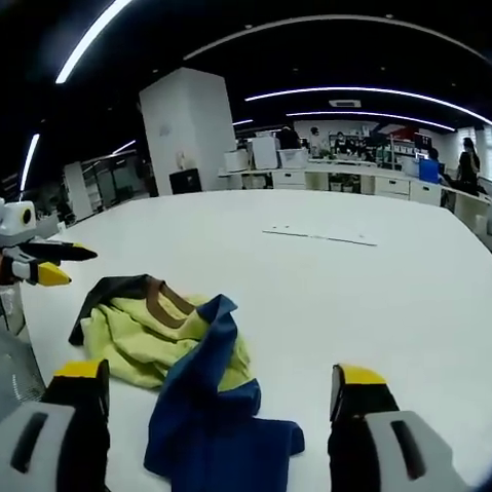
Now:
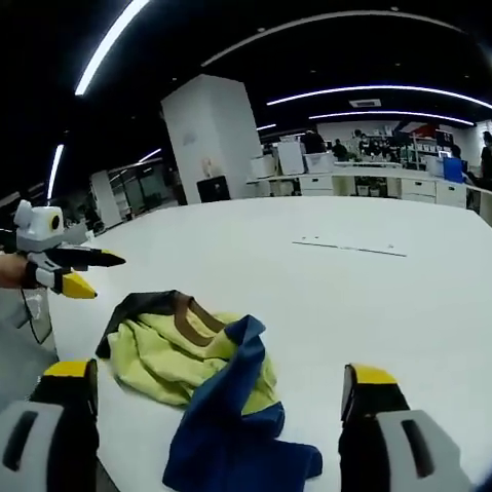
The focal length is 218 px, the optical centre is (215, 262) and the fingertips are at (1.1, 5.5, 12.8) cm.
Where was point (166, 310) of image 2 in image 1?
[138, 294]
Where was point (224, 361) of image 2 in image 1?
[196, 341]
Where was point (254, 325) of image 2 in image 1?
[225, 303]
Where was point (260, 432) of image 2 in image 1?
[237, 409]
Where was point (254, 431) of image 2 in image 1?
[231, 408]
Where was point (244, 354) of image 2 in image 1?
[216, 329]
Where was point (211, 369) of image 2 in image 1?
[184, 349]
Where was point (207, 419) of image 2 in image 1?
[183, 397]
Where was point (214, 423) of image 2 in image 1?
[189, 401]
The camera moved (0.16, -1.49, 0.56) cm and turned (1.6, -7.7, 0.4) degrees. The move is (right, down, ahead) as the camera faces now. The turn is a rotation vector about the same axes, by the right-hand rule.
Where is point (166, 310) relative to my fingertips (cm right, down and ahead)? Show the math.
Match in image 1: (138, 294)
Lens distortion: small
Without the rotation = (138, 294) rotated by (-1.6, 7.7, -0.4) degrees = (170, 299)
Disparity in y = 299 - 310 = -11 px
Pixels from centre = 299 - 262 = 37 px
Depth = (focal length * move down - pixels from centre * move ahead) / disparity = (218 * (-1.49) - 37 * 0.56) / (-11) = (-324.82 - 20.72) / (-11) = -345.54 / (-11) = 31.4 cm
Right of the camera ≈ -7.3 cm
Down from the camera ≈ 7.2 cm
Offset = (right, down, depth) - fingertips = (-7.3, 7.2, 31.4) - (1.1, 5.5, 12.8) = (-8.4, 1.7, 18.6) cm
Between the fingers? no
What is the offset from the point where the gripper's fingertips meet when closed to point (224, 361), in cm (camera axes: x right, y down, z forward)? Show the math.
Match in image 1: (196, 341)
Lens distortion: too large to triangulate
Depth by eye ≈ 23.1 cm
Right of the camera ≈ 1.0 cm
Down from the camera ≈ 11.2 cm
Offset = (right, down, depth) - fingertips = (1.0, 11.2, 23.1) - (1.1, 5.5, 12.8) = (-0.1, 5.7, 10.3) cm
Between the fingers? no
